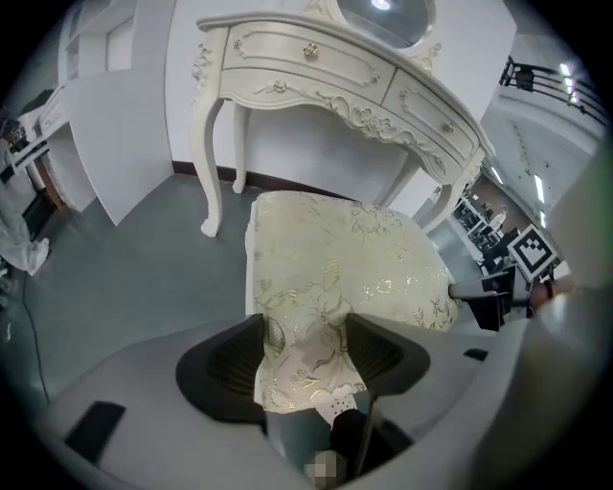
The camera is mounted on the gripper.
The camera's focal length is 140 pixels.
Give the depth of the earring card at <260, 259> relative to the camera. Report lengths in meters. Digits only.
no earring card in view
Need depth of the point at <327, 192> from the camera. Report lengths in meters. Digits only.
0.832
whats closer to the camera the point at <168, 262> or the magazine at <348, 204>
not in frame
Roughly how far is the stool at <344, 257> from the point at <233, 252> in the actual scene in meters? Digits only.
0.538
